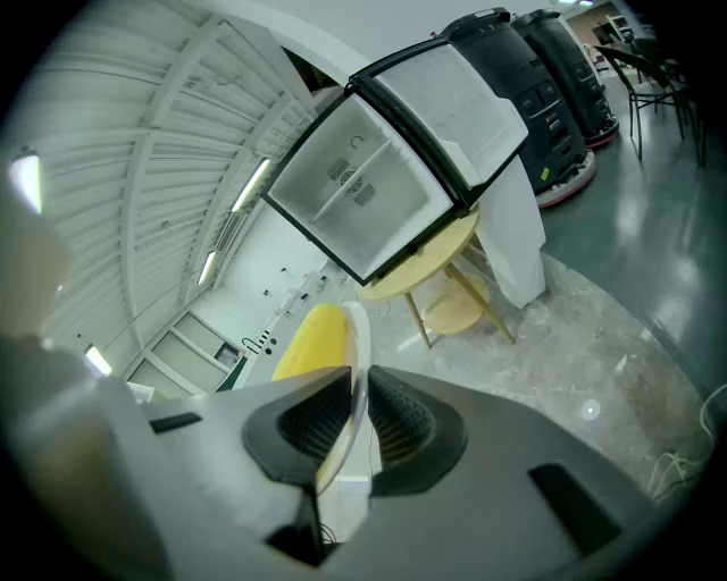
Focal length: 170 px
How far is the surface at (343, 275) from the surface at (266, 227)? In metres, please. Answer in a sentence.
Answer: The distance separating the surface at (343, 275) and the surface at (266, 227) is roughly 2.41 m.
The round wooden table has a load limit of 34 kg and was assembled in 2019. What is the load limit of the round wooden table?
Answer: The load limit of the round wooden table is 34 kg.
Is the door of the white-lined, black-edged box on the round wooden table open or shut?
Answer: The door of the box is open.
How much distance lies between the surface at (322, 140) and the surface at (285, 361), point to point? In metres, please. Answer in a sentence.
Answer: The 3D distance between the surface at (322, 140) and the surface at (285, 361) comes to 0.60 m.
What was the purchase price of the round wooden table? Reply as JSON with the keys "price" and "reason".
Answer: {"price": null, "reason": "The photo does not show what the table cost, so I can't tell."}
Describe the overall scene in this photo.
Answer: A wide, tilted view shows a large indoor space with a ribbed white ceiling and bright strip lights. A gripper in the foreground holds a thin, pale, curved object, with something yellow just behind it. Beyond are a white-lined box on a round wooden table, two bulky dark machines and some dark chairs on a shiny floor.
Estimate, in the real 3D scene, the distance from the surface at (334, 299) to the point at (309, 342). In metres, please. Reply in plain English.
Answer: Straight-line distance, the surface at (334, 299) to the point at (309, 342): 3.08 m.
